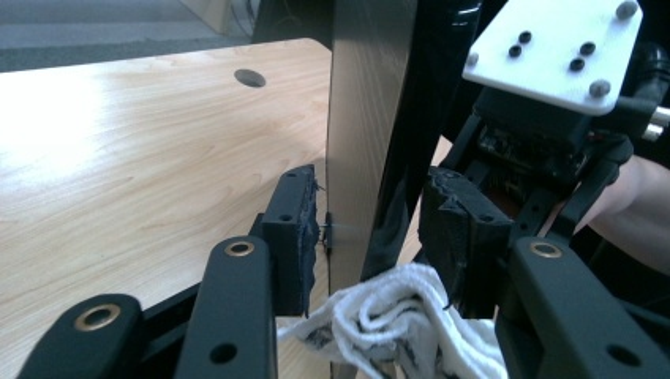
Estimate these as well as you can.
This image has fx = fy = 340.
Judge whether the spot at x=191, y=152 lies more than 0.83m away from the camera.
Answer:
no
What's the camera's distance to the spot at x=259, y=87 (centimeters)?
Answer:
about 52.4cm
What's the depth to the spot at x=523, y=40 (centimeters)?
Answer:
about 13.2cm
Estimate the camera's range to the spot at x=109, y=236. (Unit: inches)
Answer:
about 11.3in
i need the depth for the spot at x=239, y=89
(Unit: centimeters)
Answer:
about 50.2cm
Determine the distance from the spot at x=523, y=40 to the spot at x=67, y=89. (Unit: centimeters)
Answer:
about 44.8cm
